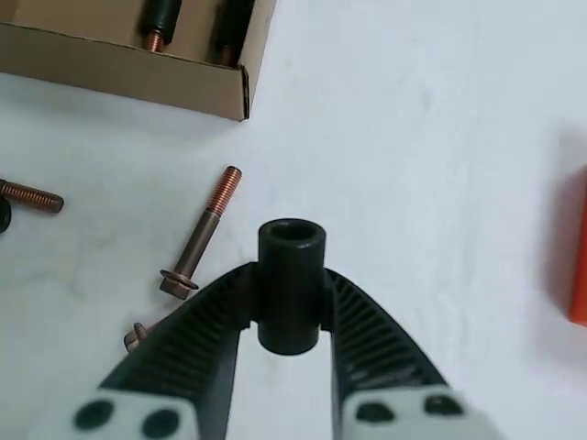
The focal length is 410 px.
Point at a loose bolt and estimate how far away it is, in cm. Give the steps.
Pixel: (203, 233)
Endpoints: (173, 294), (219, 179)
Size in pixels = √((219 − 173)² + (294 − 179)²) = 124 px
Physical size ≈ 6.7 cm
Distance from the camera = focal length × physical size ÷ size in pixels = 410 × 6.7 ÷ 124 = 22.2 cm
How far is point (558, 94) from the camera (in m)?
0.26
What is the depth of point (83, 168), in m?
0.23
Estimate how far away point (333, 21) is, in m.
0.26
